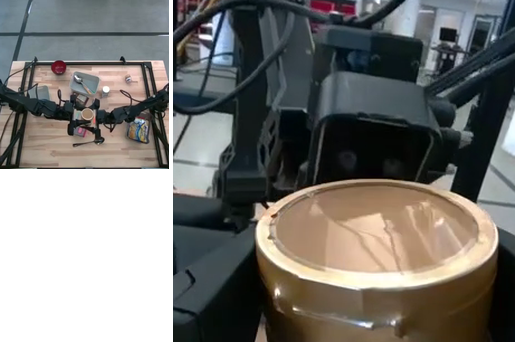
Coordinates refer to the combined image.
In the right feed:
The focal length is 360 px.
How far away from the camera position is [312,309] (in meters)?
0.073

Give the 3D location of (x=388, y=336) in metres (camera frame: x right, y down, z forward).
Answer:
(0.009, 0.033, 0.071)

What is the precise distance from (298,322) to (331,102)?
88 millimetres

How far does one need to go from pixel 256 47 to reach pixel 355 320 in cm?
43.0

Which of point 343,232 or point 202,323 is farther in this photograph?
point 343,232

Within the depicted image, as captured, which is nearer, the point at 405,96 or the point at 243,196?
the point at 405,96

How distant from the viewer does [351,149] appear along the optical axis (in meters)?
0.145

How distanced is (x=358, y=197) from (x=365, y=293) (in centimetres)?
4.1

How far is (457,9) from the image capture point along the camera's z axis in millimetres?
4315

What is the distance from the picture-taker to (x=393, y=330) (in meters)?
0.070

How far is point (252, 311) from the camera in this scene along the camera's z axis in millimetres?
86

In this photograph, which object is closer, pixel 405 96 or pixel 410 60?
pixel 405 96

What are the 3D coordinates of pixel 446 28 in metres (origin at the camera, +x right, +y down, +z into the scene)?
(1.207, -1.686, 4.321)

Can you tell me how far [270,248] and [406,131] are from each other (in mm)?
78

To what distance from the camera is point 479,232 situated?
8.4 cm

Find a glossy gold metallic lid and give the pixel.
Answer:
(376, 238)

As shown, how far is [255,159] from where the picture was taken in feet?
1.736

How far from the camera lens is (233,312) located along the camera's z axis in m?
0.074
